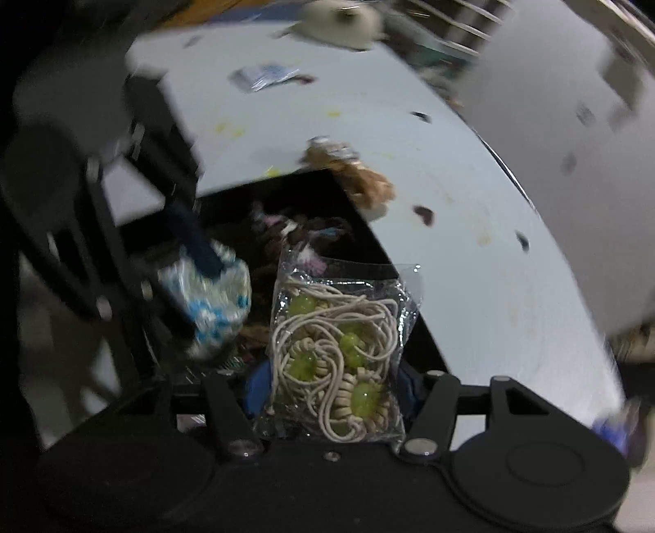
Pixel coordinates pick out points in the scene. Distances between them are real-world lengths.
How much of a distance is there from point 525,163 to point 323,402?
114.6cm

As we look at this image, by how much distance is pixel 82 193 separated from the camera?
9.1 cm

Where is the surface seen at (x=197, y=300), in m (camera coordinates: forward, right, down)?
(0.170, -0.082, 0.009)

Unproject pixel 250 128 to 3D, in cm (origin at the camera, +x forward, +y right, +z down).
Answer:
(32.1, -10.0, -18.6)

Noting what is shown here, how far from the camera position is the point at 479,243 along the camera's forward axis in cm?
34.1

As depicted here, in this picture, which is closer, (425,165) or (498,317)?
(498,317)

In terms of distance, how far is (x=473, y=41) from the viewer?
2.516ft

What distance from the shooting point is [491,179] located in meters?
0.41

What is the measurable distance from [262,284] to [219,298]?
3.7cm

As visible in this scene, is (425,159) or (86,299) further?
(425,159)

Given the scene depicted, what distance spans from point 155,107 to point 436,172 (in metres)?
0.35

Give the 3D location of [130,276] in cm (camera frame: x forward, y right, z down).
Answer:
(11.2, -8.9, -0.4)

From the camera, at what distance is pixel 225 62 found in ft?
1.24

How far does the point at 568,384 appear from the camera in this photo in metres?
0.30

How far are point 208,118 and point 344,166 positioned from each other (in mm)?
188

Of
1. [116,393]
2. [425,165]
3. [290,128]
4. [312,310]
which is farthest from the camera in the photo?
[425,165]

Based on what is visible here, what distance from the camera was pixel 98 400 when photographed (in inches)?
6.64

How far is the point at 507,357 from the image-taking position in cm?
28.6

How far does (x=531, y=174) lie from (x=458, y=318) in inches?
37.06

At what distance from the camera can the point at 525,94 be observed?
77.0cm

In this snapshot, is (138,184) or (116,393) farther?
(138,184)

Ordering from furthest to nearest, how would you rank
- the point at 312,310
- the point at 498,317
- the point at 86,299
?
1. the point at 498,317
2. the point at 312,310
3. the point at 86,299

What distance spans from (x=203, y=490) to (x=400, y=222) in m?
0.31
